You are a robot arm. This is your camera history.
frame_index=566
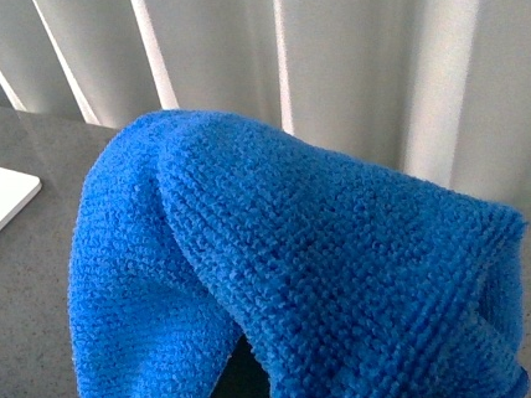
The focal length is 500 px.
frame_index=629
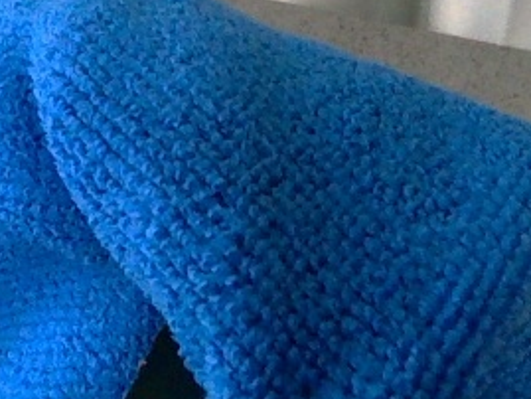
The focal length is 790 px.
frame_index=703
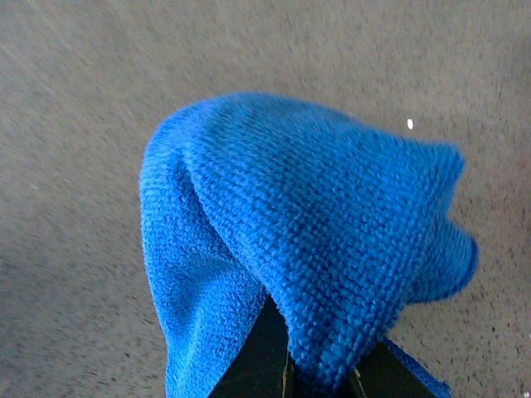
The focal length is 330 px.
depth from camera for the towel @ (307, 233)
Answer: Maybe 68 mm.
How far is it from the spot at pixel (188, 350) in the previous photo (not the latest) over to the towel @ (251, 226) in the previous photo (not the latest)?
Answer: Just about 12 mm.
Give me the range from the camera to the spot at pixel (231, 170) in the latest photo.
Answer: That's 79 mm.
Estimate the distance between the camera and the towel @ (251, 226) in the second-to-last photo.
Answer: Maybe 72 mm.
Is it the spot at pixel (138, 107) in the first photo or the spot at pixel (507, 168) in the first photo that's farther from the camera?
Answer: The spot at pixel (138, 107) in the first photo is more distant.
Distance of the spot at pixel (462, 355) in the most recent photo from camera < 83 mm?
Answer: No
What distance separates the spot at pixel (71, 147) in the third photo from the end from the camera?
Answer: It's about 662 mm away.
